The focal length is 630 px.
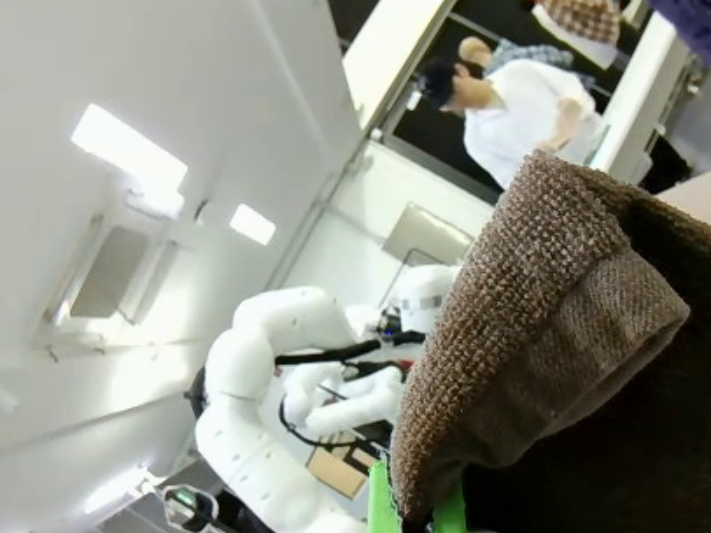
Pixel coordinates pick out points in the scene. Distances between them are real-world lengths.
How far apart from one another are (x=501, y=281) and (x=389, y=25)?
217.12 inches

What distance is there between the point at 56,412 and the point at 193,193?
4.715 feet

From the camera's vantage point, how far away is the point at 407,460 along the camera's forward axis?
0.373 feet

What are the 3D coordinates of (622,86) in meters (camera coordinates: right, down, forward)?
(0.924, -0.641, 2.058)

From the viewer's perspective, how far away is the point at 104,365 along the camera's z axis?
3.491 m

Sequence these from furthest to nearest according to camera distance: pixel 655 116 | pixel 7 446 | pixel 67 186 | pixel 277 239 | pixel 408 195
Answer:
1. pixel 408 195
2. pixel 277 239
3. pixel 7 446
4. pixel 67 186
5. pixel 655 116

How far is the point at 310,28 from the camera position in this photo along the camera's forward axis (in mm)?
3941

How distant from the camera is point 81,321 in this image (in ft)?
9.967

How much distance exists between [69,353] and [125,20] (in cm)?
166.9

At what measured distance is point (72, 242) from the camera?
2699 mm

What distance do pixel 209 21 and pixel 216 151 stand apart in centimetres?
89.6

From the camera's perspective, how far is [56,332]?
2883 millimetres

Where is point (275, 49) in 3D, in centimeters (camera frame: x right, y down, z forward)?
(-47.6, -127.4, 362.9)

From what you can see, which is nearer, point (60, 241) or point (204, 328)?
point (60, 241)

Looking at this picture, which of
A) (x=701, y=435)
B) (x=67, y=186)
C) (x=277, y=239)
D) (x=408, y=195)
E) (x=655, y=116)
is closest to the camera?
(x=701, y=435)

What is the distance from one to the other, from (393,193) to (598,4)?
9.283 ft

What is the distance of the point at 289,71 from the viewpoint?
397.2 centimetres

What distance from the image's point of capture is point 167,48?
266.3 centimetres

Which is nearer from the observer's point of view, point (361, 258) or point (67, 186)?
point (67, 186)

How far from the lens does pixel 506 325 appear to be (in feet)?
0.354

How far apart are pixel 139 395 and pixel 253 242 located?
1462 millimetres

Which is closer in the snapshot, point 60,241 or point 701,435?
point 701,435

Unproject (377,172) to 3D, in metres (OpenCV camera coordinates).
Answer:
(0.202, -0.888, 6.038)
